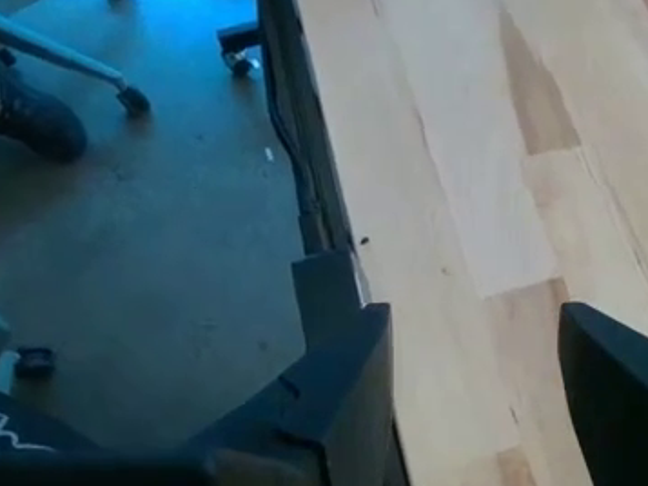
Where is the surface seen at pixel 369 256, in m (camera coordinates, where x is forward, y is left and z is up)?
(0.290, -0.023, -0.007)

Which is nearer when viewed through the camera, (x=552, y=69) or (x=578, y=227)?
(x=578, y=227)

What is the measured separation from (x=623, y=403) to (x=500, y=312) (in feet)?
0.657

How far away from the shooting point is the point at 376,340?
0.287ft

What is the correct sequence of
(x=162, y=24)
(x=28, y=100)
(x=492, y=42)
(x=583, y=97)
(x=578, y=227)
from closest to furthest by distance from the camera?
(x=578, y=227) → (x=583, y=97) → (x=492, y=42) → (x=28, y=100) → (x=162, y=24)

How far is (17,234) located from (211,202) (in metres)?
0.366

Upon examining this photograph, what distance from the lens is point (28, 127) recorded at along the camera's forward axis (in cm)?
121.4

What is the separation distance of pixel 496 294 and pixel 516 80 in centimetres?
13.1

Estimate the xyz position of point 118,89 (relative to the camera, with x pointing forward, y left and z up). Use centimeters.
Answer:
(130.1, 41.7, 32.0)

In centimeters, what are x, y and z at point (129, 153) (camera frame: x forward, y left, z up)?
(128.4, 38.8, 18.5)

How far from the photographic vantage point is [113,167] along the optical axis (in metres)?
1.274

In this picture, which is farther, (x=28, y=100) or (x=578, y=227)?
(x=28, y=100)

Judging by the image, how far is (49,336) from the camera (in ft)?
3.744

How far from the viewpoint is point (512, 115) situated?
31.2 centimetres

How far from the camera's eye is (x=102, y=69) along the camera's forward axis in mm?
1291

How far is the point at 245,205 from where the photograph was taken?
1.196 m

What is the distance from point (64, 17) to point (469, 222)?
1439 millimetres

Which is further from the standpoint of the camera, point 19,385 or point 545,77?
point 19,385

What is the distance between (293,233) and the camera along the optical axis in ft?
3.787

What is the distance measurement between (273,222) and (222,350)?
10.13 inches

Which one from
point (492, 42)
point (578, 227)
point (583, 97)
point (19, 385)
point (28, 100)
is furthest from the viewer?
point (28, 100)

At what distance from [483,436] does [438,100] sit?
180mm

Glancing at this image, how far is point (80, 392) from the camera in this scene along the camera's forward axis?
1090 millimetres
